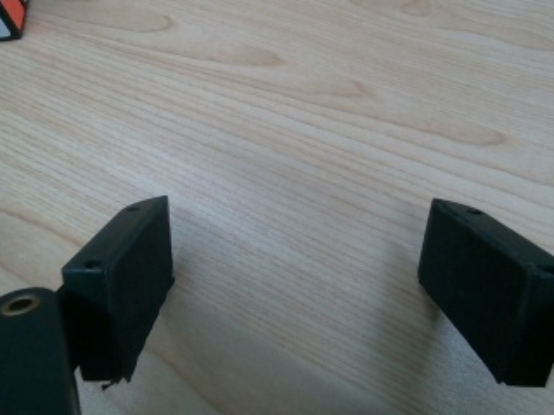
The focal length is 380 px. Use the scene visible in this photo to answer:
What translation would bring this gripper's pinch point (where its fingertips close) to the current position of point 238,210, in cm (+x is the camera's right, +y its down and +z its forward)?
(-1.5, -0.8, 0.1)

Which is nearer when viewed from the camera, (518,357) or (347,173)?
(518,357)

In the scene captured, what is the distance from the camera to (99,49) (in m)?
0.146

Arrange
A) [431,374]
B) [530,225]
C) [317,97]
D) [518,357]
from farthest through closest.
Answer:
1. [317,97]
2. [530,225]
3. [431,374]
4. [518,357]

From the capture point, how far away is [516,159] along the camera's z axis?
12.6 cm

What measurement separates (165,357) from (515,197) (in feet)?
0.369

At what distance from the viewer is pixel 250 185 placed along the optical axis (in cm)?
11.8

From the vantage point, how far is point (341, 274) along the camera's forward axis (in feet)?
0.345

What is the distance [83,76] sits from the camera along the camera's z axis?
0.138 metres

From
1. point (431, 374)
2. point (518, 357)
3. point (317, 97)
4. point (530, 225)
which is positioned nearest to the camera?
point (518, 357)

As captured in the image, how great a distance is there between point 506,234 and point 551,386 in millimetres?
38

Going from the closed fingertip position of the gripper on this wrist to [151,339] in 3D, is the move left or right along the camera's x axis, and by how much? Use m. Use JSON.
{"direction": "left", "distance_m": 0.035}

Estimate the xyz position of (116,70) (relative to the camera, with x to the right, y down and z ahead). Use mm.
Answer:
(-61, -53, 141)

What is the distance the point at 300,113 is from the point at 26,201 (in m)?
0.094

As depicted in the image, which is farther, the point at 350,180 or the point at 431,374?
the point at 350,180

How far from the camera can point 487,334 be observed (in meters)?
0.072

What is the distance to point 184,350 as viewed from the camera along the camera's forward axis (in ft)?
0.307

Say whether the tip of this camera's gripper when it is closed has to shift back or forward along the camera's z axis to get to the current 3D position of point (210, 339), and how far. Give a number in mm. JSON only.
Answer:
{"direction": "back", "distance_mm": 18}

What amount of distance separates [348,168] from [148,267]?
0.073m

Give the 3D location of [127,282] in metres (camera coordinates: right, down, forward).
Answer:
(-0.026, 0.013, 0.065)

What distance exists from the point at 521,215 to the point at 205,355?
101 mm

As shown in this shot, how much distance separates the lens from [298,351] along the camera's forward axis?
0.095 m

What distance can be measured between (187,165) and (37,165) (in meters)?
0.050

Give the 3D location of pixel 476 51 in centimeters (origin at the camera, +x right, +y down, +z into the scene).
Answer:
(7.9, -6.2, 15.2)

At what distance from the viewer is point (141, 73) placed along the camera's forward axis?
0.459ft

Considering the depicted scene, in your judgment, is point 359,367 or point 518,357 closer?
point 518,357

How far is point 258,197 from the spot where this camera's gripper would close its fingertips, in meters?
0.015
